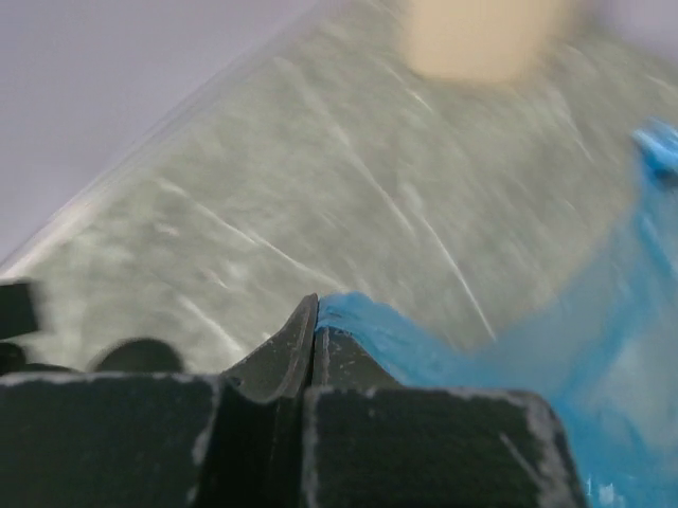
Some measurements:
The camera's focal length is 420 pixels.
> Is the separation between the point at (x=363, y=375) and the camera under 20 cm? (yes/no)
yes
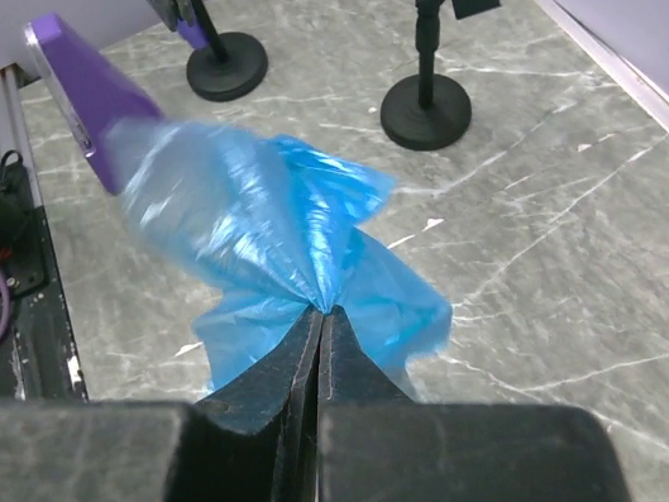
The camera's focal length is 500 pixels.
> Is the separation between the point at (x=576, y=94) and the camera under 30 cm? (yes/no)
no
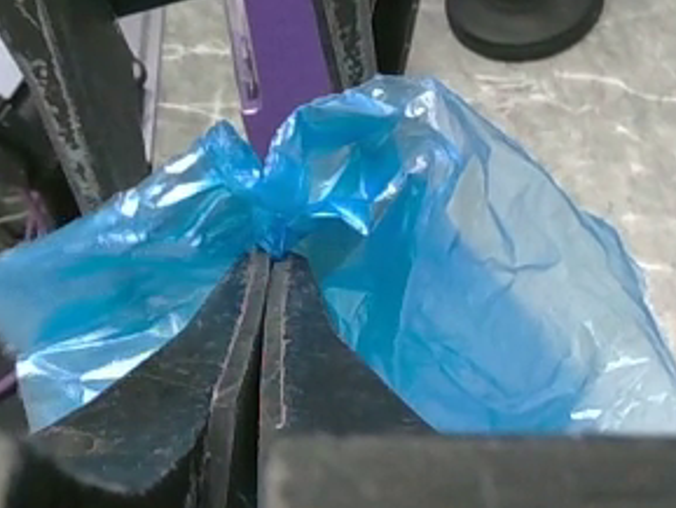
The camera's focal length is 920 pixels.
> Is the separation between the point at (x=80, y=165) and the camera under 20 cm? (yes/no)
yes
